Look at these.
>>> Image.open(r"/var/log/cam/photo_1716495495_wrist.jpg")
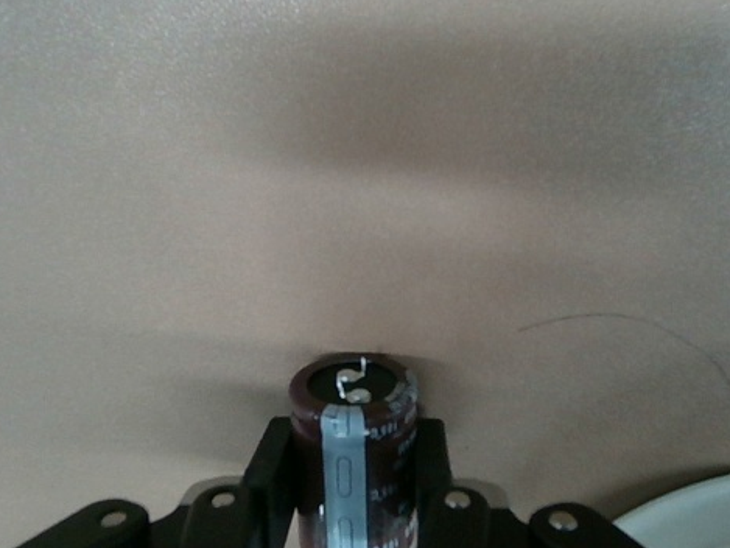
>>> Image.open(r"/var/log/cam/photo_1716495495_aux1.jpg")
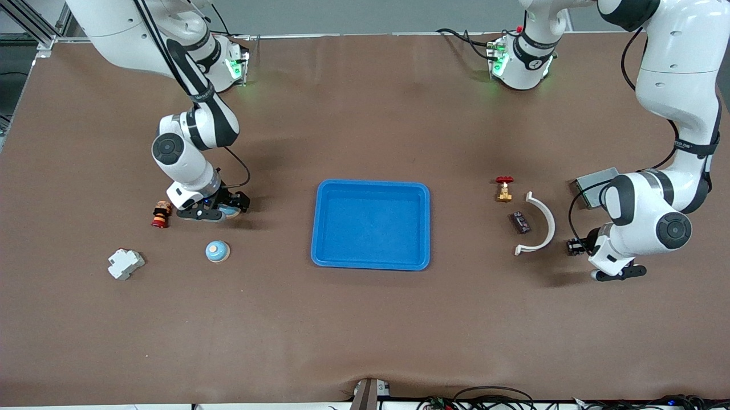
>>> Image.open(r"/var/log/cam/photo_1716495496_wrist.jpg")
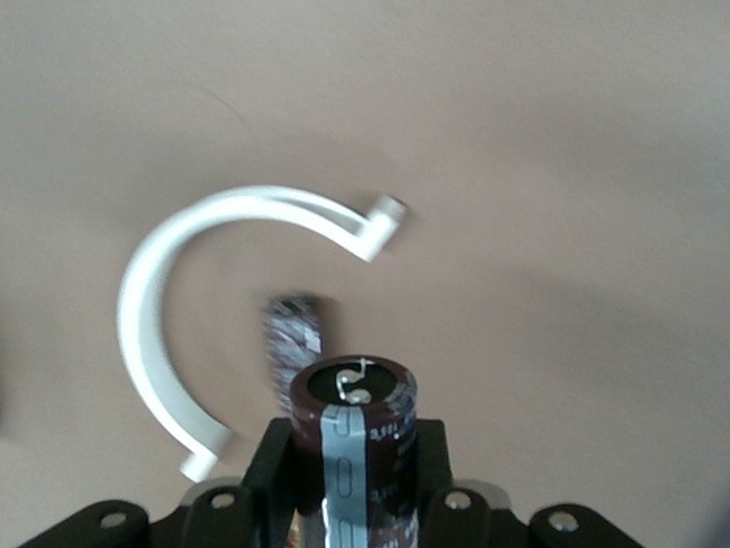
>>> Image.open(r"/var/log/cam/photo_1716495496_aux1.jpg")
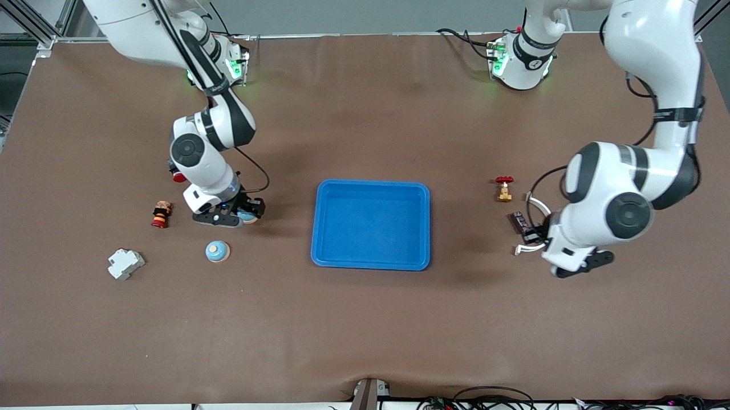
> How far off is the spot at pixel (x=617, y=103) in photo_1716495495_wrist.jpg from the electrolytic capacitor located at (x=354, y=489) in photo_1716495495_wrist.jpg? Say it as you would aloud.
eleven centimetres
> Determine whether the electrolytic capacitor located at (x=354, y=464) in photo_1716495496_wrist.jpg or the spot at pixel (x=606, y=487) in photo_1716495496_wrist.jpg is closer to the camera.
the electrolytic capacitor located at (x=354, y=464) in photo_1716495496_wrist.jpg
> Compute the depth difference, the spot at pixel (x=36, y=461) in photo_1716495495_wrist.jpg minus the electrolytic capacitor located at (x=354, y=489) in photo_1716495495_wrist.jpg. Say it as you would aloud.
four centimetres
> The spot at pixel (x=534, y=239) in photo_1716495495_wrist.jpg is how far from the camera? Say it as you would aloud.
fourteen centimetres
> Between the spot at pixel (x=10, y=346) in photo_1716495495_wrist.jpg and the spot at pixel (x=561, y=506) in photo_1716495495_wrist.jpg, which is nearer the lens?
the spot at pixel (x=561, y=506) in photo_1716495495_wrist.jpg
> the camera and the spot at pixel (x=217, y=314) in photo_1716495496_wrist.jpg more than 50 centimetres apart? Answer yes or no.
no
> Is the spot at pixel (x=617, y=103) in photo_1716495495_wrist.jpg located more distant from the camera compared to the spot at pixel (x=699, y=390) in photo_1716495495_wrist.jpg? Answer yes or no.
no
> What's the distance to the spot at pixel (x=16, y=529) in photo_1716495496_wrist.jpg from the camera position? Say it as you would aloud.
forty-three centimetres
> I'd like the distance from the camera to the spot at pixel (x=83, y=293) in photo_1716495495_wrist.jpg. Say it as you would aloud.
sixteen centimetres
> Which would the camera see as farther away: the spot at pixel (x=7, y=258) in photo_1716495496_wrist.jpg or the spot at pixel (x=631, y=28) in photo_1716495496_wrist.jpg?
the spot at pixel (x=7, y=258) in photo_1716495496_wrist.jpg
